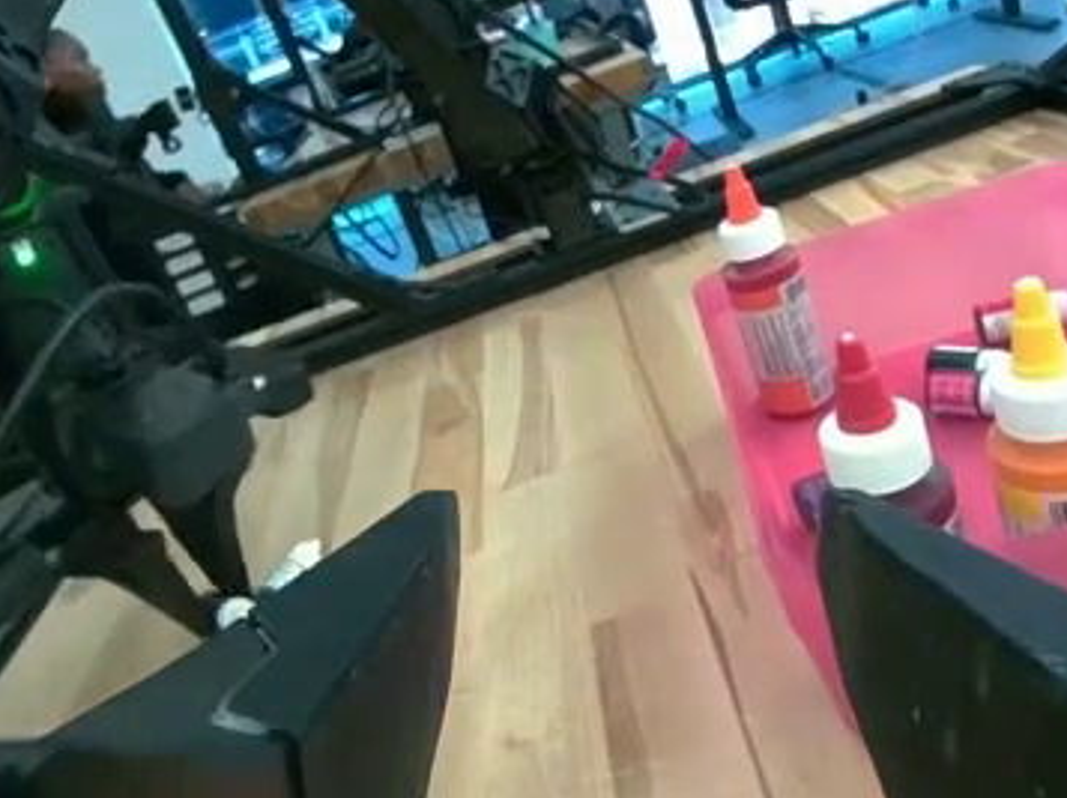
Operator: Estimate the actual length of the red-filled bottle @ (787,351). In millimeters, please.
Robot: About 119 millimeters.
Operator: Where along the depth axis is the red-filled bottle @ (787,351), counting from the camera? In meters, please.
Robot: About 0.440 meters.
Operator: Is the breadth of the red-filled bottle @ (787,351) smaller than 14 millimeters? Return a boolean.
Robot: False
